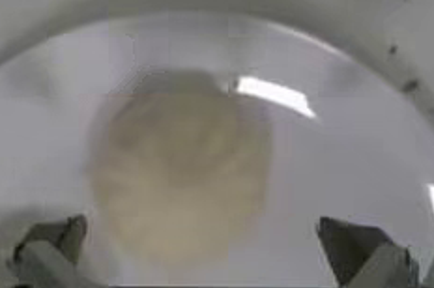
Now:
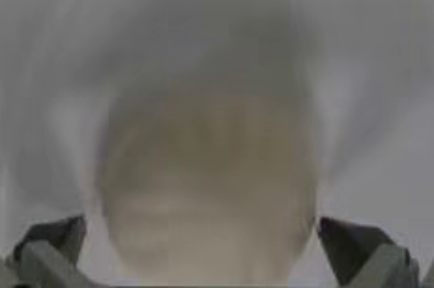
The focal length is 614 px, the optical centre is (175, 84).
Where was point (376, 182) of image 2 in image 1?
out of view
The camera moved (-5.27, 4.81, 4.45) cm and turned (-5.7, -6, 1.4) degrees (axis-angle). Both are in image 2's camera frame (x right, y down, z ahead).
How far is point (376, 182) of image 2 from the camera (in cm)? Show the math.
Match in image 1: out of view, so can't triangulate
Estimated depth ~ 25.2 cm
